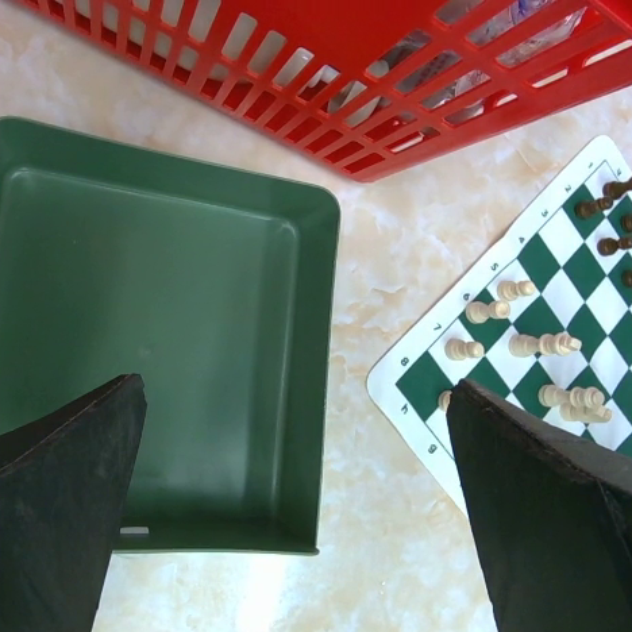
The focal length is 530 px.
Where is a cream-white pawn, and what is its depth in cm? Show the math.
Pixel: (458, 350)
Endpoints: (446, 349), (484, 349)
Span in the image = 484 − 446 = 38 px
Real span ≈ 2.8 cm
Distance = focal length × real span / span in the image = 530 × 2.8 / 38 = 39.1 cm
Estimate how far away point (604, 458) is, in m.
0.09
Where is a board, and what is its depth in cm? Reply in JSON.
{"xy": [547, 249], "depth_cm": 43.0}
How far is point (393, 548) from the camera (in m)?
0.36
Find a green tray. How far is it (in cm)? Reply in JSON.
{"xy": [118, 259], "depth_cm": 31.0}
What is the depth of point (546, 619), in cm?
9.0
